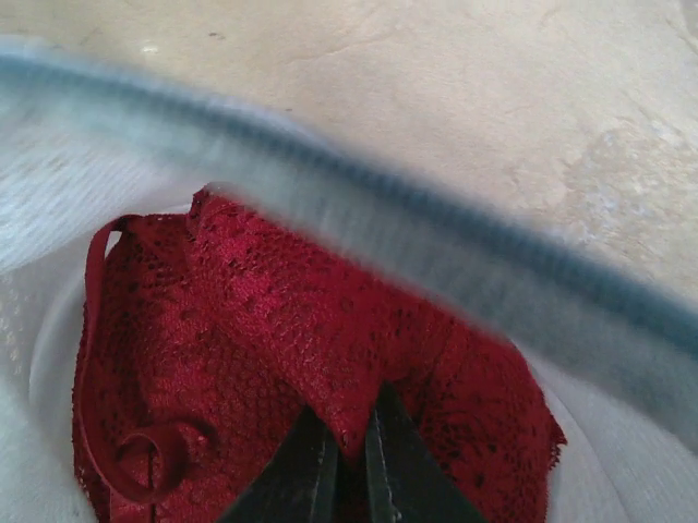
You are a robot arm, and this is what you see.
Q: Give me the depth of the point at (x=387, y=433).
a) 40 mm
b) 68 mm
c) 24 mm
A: b
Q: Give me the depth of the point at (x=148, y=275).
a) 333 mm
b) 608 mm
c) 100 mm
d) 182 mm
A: c
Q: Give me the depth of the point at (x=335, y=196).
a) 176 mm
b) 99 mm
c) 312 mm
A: a
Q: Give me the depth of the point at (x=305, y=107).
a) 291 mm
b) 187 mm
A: b
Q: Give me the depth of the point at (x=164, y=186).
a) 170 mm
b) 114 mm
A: a
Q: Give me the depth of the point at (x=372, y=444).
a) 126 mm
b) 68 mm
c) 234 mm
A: b
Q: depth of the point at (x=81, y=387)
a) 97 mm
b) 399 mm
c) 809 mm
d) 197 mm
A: a
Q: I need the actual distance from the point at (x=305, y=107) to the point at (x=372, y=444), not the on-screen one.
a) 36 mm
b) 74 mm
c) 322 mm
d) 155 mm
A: d
